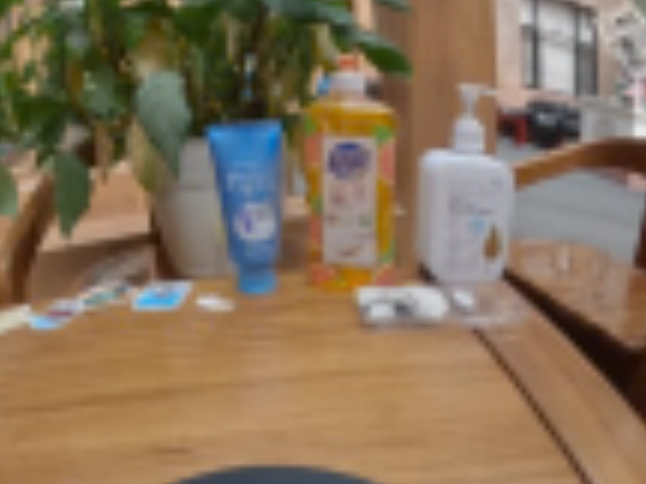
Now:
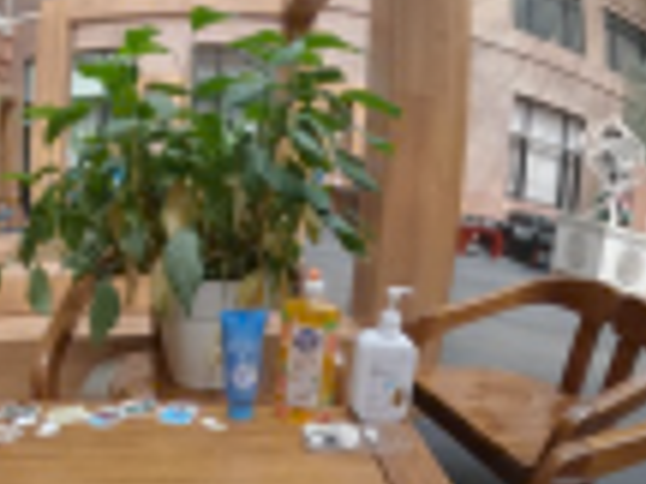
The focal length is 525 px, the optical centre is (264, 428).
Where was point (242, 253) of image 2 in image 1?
[244, 102]
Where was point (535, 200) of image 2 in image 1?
[553, 89]
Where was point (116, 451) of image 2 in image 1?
[61, 361]
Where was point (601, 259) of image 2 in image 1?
hidden
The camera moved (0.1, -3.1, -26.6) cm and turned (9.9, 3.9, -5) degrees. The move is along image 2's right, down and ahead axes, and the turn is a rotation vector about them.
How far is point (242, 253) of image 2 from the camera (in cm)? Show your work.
Same point in image 1: (244, 102)
Lens distortion: too large to triangulate
Depth ≈ 112.2 cm
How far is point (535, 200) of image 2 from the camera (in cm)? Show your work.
Same point in image 1: (553, 89)
Lens distortion: too large to triangulate
Depth ≈ 674.2 cm
